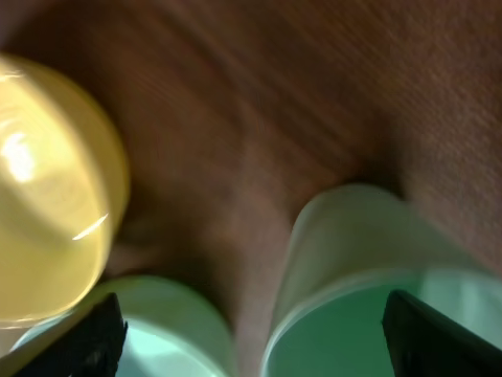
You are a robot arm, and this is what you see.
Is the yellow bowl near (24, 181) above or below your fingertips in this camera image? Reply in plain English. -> The yellow bowl near (24, 181) appears above the fingertips in the camera image.
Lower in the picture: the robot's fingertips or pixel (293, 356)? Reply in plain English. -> In the picture, pixel (293, 356) appears lower than the robot's fingertips.
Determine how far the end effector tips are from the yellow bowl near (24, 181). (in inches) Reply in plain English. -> My estimate: 5.9in.
